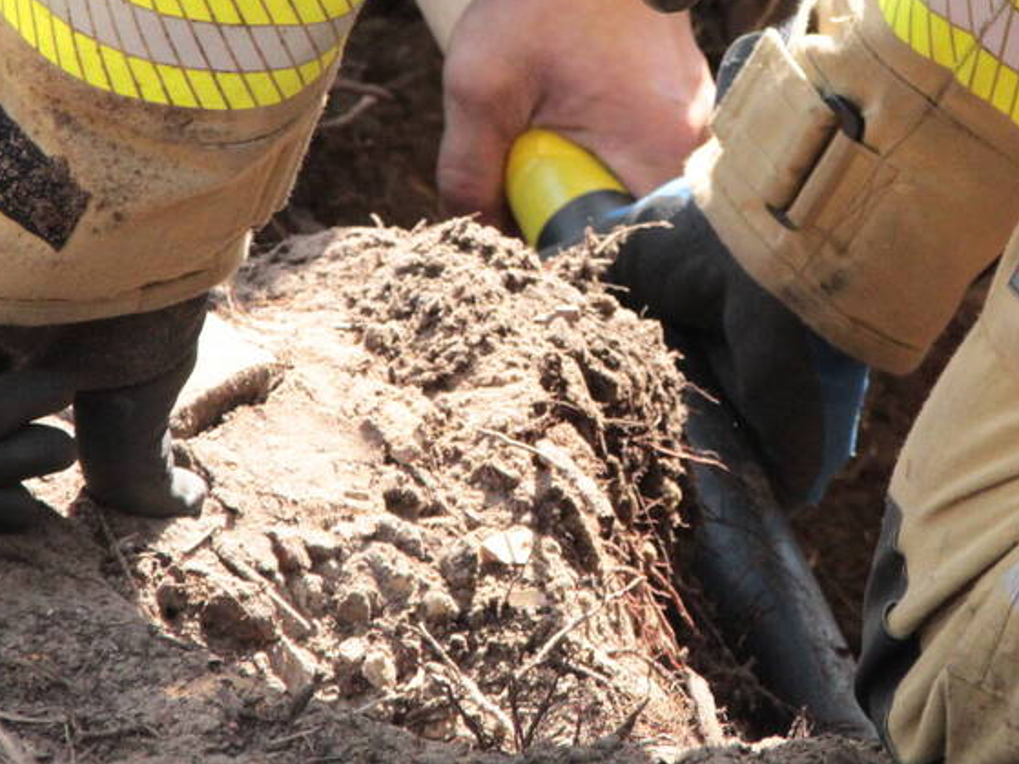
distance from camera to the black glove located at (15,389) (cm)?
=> The black glove located at (15,389) sits about 117.0 cm away.
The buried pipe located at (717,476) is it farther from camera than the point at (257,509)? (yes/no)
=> Yes
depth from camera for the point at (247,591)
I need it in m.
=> Looks like 1.236 m.
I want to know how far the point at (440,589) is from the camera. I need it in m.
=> Somewhere near 1.283 m.
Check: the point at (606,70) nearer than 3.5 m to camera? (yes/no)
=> Yes
